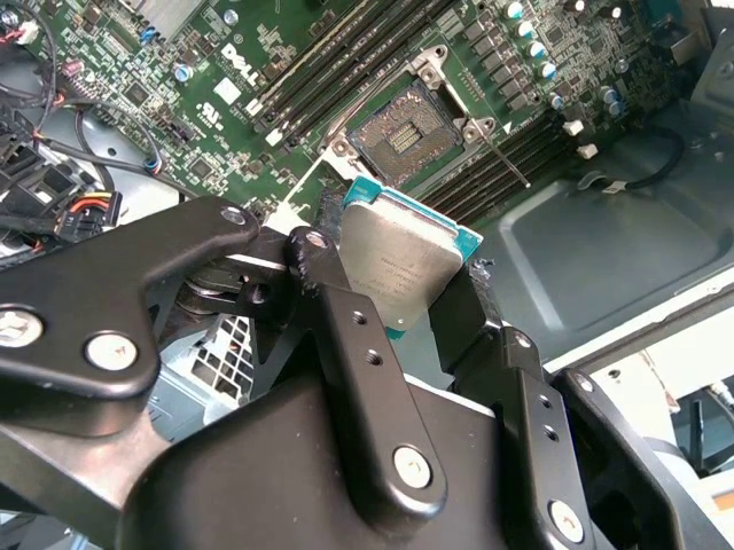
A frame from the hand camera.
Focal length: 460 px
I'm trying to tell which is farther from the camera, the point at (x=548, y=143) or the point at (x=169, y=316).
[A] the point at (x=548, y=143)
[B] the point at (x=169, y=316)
[A]

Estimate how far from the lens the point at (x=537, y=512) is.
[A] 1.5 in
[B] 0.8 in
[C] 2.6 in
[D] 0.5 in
[C]

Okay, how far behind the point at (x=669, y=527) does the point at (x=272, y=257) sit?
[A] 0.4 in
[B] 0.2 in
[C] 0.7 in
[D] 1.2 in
[D]

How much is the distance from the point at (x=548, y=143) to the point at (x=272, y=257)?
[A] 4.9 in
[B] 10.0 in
[B]

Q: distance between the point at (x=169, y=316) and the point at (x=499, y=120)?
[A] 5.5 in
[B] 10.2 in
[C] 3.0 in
[B]

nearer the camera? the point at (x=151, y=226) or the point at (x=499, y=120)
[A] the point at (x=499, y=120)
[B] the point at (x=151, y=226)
[B]

